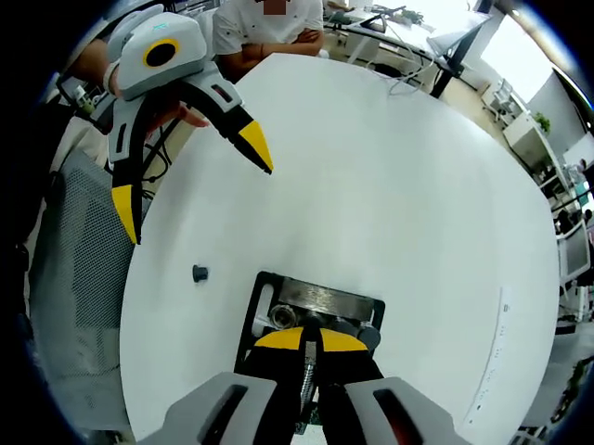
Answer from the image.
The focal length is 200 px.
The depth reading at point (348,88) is 30.1cm.
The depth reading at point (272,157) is 23.6cm.
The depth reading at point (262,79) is 29.5cm.
